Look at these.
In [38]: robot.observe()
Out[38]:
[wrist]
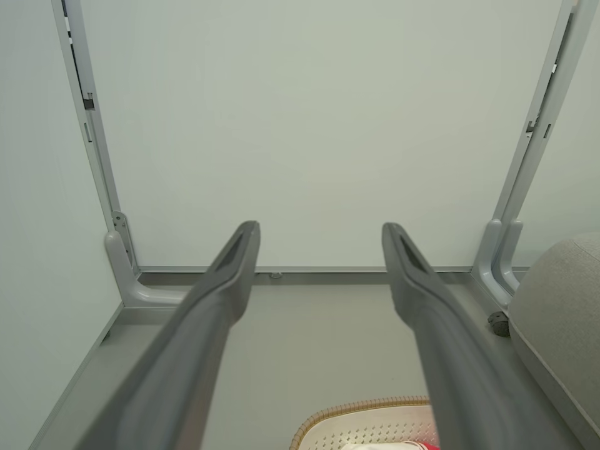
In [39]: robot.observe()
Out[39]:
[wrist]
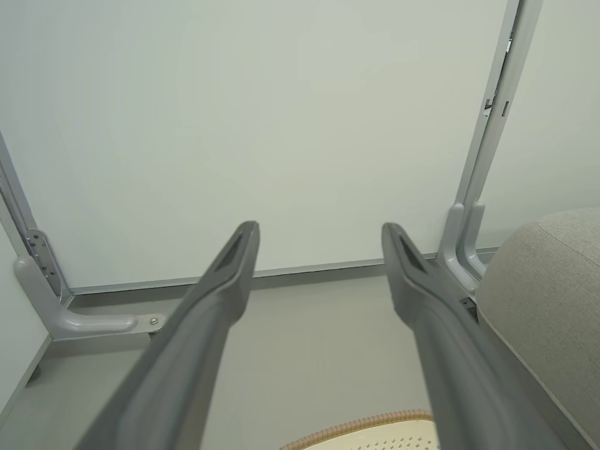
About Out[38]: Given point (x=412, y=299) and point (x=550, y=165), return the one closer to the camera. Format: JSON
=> {"estimate": "point (x=412, y=299)"}
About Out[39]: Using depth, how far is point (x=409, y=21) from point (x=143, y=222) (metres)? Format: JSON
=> {"estimate_m": 0.659}
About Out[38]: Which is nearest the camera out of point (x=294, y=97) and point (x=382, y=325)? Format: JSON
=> {"estimate": "point (x=294, y=97)"}
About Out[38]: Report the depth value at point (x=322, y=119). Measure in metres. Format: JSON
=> {"estimate_m": 0.655}
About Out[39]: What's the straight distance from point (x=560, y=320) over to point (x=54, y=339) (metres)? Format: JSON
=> {"estimate_m": 0.884}
